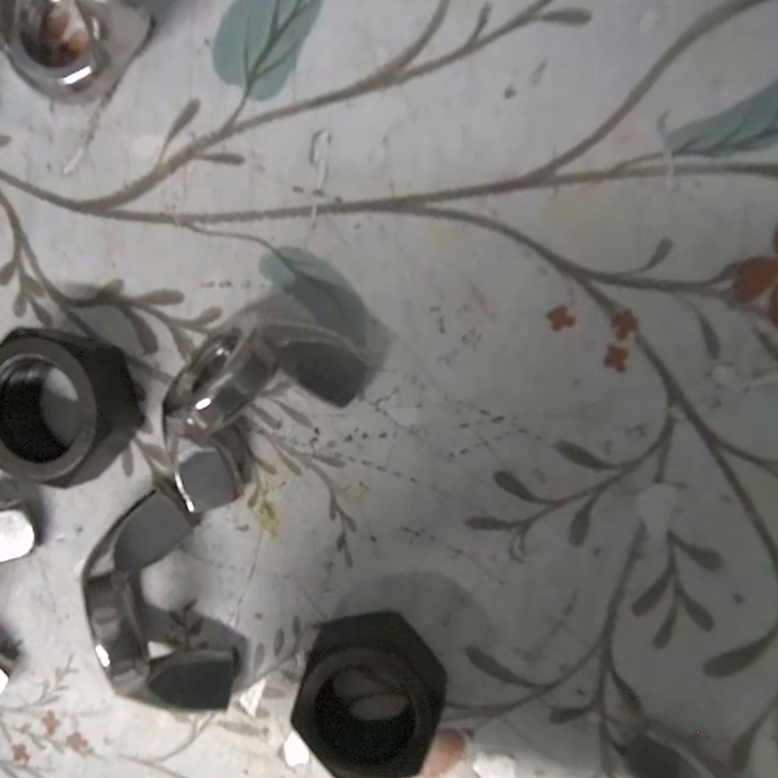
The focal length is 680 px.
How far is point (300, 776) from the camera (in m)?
0.13
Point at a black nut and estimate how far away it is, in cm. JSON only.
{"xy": [369, 701], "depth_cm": 12.2}
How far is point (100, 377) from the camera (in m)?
0.11
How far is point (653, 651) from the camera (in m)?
0.12
